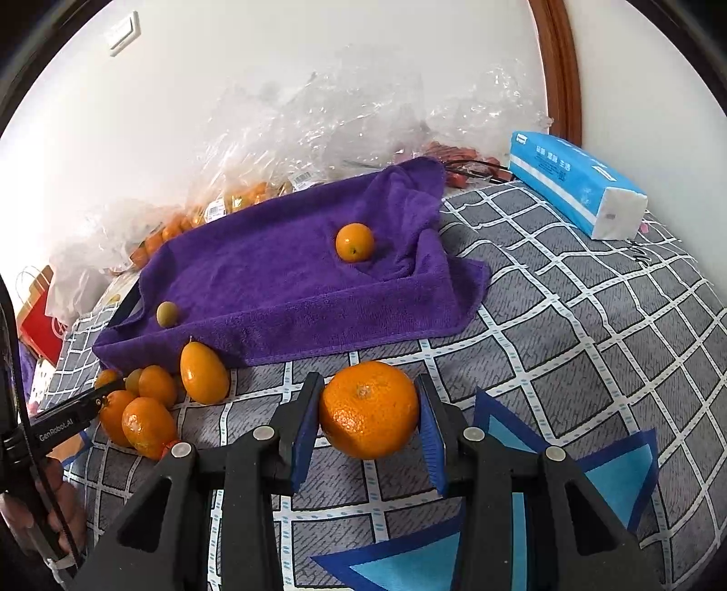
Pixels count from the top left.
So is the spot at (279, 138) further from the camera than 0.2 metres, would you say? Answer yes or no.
yes
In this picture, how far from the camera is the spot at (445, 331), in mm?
157 millimetres
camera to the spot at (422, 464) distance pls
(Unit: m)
0.111 metres
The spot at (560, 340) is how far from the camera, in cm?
12.6 centimetres
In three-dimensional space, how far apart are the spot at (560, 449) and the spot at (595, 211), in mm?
210 millimetres
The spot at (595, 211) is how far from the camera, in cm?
16.7 centimetres
